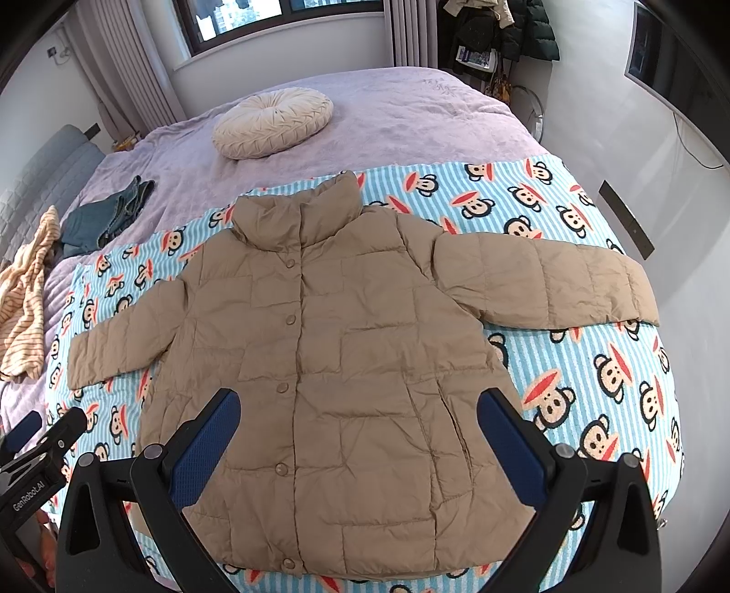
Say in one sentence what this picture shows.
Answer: A tan quilted jacket is laid out flat on a bed, with the dark jaws of a gripper reaching in from the bottom of the view.
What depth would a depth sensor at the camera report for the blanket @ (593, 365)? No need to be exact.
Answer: about 11 inches
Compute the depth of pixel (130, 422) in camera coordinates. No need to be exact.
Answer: about 14 inches
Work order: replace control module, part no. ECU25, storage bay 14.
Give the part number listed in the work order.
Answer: ECU25
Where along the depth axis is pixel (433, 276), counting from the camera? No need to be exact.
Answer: about 15 inches
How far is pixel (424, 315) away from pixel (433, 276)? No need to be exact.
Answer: about 3 inches
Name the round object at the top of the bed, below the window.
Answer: A cream pleated cushion
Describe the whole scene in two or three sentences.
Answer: A bed in a light-walled room is covered with a lilac sheet and a blue striped cloth printed with cartoon monkey faces. A buttoned, padded tan jacket is spread out on top, and two black gripper jaws with blue pads are in the foreground. Behind the bed are a window with curtains, some hanging dark clothes and a screen on the right wall.
